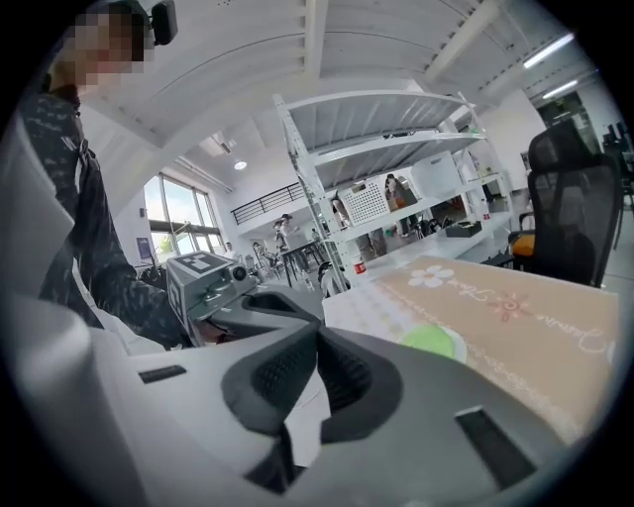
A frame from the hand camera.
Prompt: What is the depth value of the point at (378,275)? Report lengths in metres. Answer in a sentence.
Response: The estimated depth of the point at (378,275) from the camera is 0.92 meters.

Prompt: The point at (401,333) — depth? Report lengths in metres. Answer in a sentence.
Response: The camera's distance to the point at (401,333) comes out to 0.32 meters.

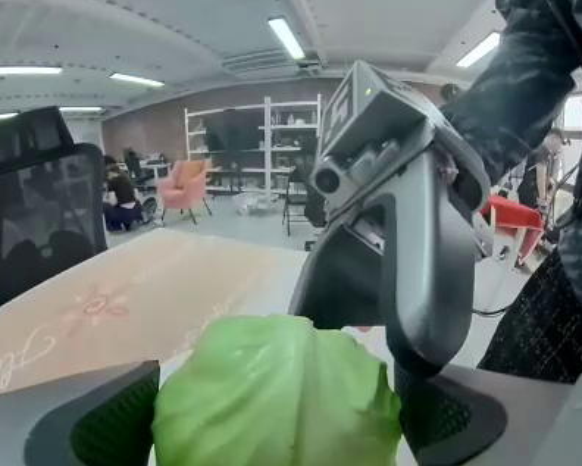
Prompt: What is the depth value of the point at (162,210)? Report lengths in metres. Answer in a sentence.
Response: The estimated depth of the point at (162,210) from the camera is 3.01 meters.

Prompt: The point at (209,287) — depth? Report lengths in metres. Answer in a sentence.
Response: The camera's distance to the point at (209,287) comes out to 0.28 meters.

